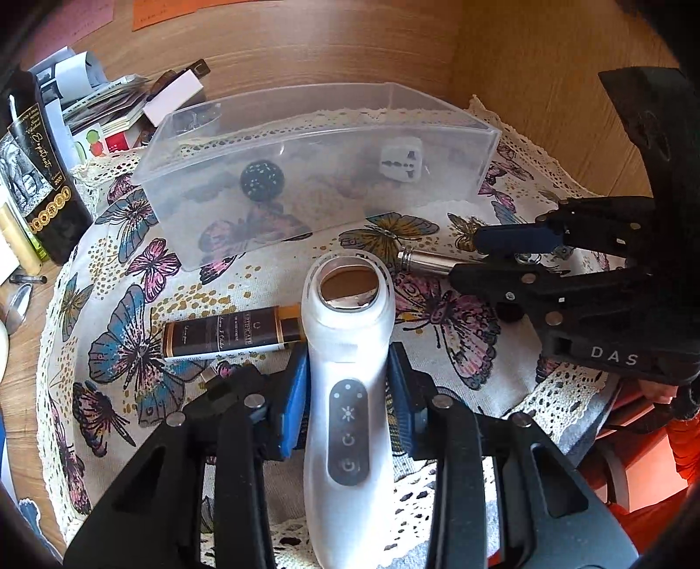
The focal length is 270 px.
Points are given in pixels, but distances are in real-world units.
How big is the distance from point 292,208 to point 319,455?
13.1 cm

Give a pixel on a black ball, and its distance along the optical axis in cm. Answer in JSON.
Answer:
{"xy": [261, 180], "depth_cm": 12.9}

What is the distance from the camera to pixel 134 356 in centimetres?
11.0

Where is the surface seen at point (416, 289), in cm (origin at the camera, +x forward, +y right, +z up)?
(15.5, 3.9, -0.4)

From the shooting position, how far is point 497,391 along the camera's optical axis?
0.12 meters

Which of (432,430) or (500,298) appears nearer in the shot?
(432,430)

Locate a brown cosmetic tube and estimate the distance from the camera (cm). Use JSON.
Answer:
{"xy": [228, 337], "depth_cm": 11.7}

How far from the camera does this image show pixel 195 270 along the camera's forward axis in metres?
0.15

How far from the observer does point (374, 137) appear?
13.7 centimetres

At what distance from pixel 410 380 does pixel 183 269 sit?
150 millimetres

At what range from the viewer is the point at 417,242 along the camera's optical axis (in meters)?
0.18

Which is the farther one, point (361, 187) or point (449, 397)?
point (361, 187)

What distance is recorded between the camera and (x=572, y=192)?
10.29 inches

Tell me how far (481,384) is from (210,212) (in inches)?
6.63

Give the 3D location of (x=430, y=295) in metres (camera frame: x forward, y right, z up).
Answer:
(0.153, 0.047, -0.007)

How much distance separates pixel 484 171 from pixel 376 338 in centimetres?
19.3

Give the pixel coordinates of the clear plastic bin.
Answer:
(219, 175)

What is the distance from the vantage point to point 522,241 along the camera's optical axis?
0.439ft

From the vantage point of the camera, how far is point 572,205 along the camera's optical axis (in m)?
0.12

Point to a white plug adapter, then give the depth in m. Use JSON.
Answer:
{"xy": [400, 164], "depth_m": 0.163}

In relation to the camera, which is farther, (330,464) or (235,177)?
(235,177)
